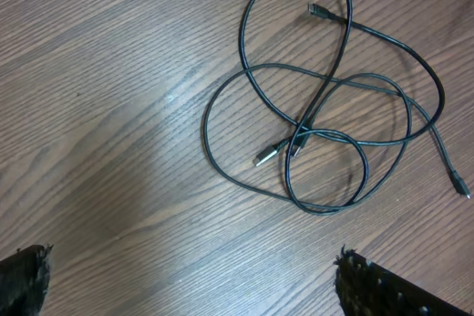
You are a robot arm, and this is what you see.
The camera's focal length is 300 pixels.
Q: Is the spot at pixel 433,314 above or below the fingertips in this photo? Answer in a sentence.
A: The spot at pixel 433,314 appears below the fingertips in the photo.
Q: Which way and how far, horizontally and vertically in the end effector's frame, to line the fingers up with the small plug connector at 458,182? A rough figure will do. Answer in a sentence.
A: To center the small plug connector at 458,182 on the tool axis, the gripper moves 13 inches right and 5 inches down.
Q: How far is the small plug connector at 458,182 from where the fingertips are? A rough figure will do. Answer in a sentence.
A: The straight-line distance between the gripper tips and the small plug connector at 458,182 is 17 inches.
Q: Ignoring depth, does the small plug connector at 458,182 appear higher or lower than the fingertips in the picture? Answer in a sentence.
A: In the picture, the small plug connector at 458,182 appears higher than the fingertips.
